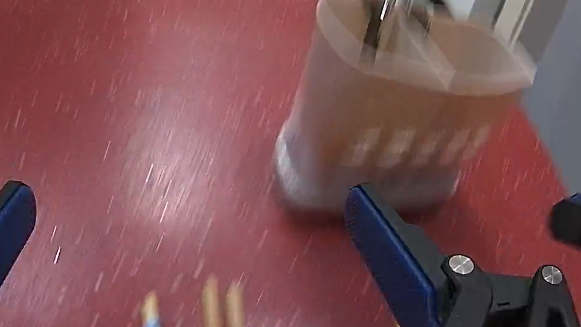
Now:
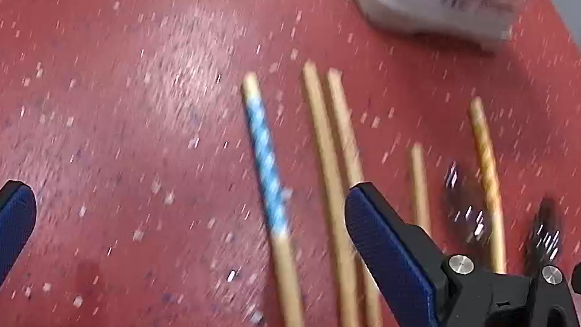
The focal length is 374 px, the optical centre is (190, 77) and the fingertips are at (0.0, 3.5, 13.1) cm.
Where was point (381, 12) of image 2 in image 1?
[299, 205]
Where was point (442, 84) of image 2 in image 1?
[362, 271]
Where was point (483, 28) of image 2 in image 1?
[419, 194]
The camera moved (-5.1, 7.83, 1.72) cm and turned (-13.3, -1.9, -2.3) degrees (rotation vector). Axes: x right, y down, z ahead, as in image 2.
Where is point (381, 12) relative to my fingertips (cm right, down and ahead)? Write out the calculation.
Match in image 1: (299, 205)
Lens distortion: too large to triangulate
Estimated depth ≈ 22.5 cm
Right of the camera ≈ 12.8 cm
Down from the camera ≈ -4.3 cm
Offset = (right, down, depth) - fingertips = (12.8, -4.3, 22.5) - (0.0, 3.5, 13.1) = (12.8, -7.8, 9.4) cm
Between the fingers? no
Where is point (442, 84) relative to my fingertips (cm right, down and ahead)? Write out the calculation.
Match in image 1: (362, 271)
Lens distortion: too large to triangulate
Estimated depth ≈ 20.6 cm
Right of the camera ≈ 16.6 cm
Down from the camera ≈ 0.5 cm
Offset = (right, down, depth) - fingertips = (16.6, 0.5, 20.6) - (0.0, 3.5, 13.1) = (16.6, -3.0, 7.5) cm
Between the fingers? no
